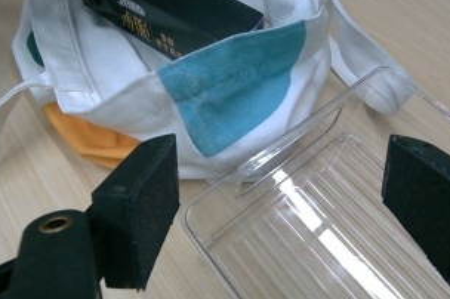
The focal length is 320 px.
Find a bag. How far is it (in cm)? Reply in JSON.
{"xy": [225, 96], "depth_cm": 19.3}
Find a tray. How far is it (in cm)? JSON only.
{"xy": [307, 247], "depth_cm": 21.5}
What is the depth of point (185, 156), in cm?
20.2
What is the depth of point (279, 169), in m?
0.242
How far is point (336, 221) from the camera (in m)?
0.225
